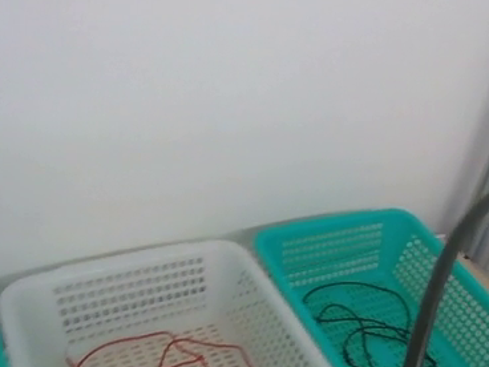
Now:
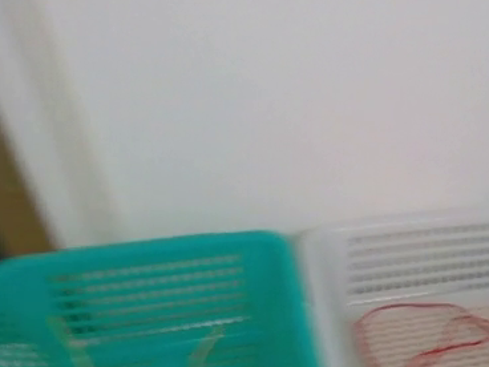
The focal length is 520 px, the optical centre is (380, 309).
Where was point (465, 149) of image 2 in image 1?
[161, 194]
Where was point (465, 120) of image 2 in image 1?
[155, 171]
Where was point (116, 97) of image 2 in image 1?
out of view
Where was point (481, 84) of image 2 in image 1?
[164, 143]
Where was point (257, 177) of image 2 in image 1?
out of view
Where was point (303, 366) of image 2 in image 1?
out of view
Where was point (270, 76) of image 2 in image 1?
out of view
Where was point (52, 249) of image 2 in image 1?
out of view
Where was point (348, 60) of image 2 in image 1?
[21, 128]
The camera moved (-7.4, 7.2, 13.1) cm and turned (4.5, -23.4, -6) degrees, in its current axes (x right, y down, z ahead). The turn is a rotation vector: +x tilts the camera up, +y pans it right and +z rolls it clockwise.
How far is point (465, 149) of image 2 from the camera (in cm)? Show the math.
In image 1: (161, 194)
Lens distortion: small
With the camera's turn undone = (161, 194) rotated by (-4.5, 23.4, 6) degrees = (396, 234)
Shift in y = 234 - 149 = 85 px
Pixels from centre = 234 - 309 = -75 px
Depth = (focal length · move down - pixels from centre · move ahead) / shift = (520 · 7.2 - (-75) · 13.1) / 85 = (3744 - (-982.5)) / 85 = 4726.5 / 85 = 55.6 cm
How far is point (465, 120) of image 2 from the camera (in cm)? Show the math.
In image 1: (155, 171)
Lens distortion: small
With the camera's turn undone = (155, 171) rotated by (-4.5, 23.4, 6) degrees = (393, 213)
Shift in y = 213 - 120 = 93 px
Pixels from centre = 213 - 309 = -96 px
Depth = (focal length · move down - pixels from centre · move ahead) / shift = (520 · 7.2 - (-96) · 13.1) / 93 = (3744 - (-1257.6)) / 93 = 5001.6 / 93 = 53.8 cm
